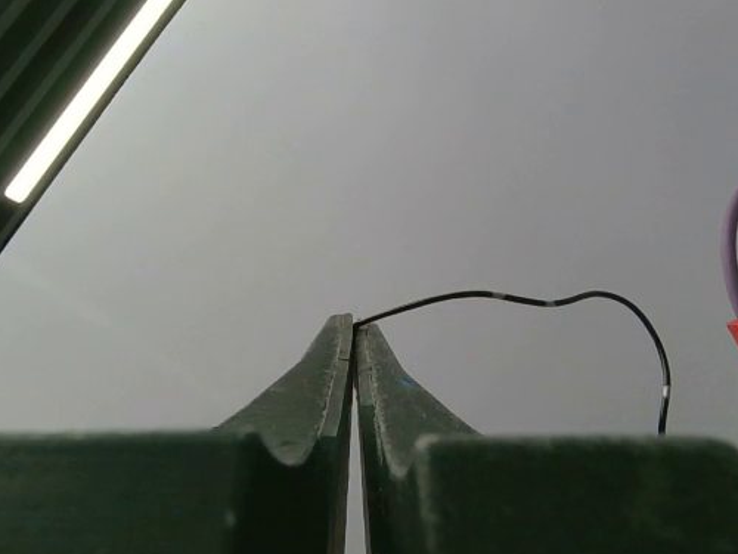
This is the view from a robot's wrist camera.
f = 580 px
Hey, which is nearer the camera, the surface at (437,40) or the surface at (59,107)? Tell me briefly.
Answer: Should be the surface at (437,40).
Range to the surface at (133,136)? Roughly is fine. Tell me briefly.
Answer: Looks like 739 mm.
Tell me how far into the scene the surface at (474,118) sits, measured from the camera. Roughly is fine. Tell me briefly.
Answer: Looks like 730 mm.
